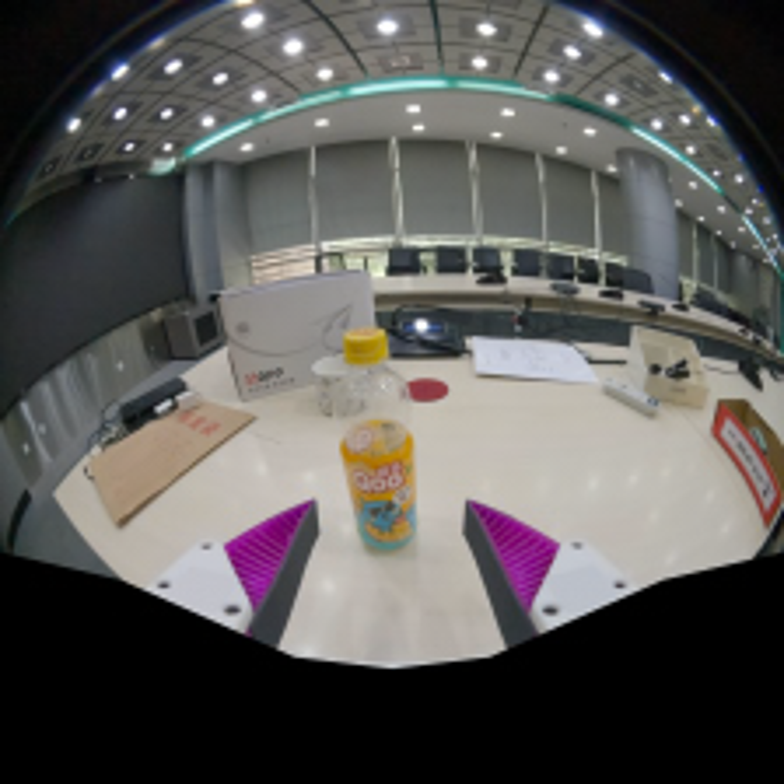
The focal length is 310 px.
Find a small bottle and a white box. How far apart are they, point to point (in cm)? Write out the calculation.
Small bottle: pixel (372, 404), depth ≈ 20.6 cm
White box: pixel (274, 334), depth ≈ 55.7 cm
Offset across the image ≈ 24.6 cm
Depth offset = 55.7 - 20.6 = 35.1 cm
Distance = sqrt(offset across the image^2 + depth offset^2) = sqrt(24.6^2 + 35.1^2) = 42.9 cm
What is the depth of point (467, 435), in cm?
44.7
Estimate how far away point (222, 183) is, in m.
3.424
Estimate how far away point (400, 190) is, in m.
4.335
